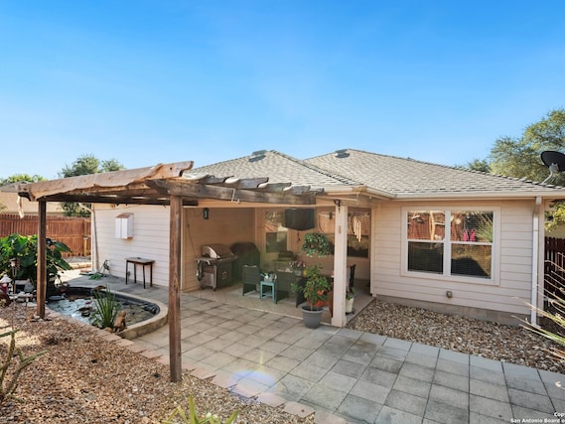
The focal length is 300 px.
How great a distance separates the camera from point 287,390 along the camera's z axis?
3546 millimetres

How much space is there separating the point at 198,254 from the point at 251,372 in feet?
16.7

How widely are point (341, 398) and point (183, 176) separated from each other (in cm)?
309

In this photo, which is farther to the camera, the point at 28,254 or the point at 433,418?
the point at 28,254

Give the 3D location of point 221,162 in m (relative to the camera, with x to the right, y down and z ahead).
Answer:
(-2.22, -1.81, 10.81)

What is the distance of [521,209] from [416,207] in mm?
1960

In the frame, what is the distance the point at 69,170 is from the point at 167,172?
84.8 feet

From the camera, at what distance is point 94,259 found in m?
10.5

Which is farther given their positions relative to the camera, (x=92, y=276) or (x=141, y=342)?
(x=92, y=276)

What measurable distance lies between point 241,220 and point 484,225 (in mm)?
6786

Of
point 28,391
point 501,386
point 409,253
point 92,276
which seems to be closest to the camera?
point 28,391

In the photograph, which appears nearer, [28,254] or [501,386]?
[501,386]

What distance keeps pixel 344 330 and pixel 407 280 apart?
2474 millimetres

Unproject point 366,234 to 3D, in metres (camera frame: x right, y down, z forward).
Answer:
(2.65, 0.72, 9.37)

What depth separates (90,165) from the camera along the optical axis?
23870mm

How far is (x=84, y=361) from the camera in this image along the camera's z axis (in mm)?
3651

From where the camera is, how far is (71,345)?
4.13 metres

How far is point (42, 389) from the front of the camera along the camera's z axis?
9.55 feet

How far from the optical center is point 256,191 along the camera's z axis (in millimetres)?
4631

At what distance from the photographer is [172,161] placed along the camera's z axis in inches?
117

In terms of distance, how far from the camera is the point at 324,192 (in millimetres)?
5423

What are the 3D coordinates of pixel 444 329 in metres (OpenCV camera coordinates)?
(3.12, 2.27, 5.78)

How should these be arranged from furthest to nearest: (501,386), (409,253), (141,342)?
(409,253)
(141,342)
(501,386)
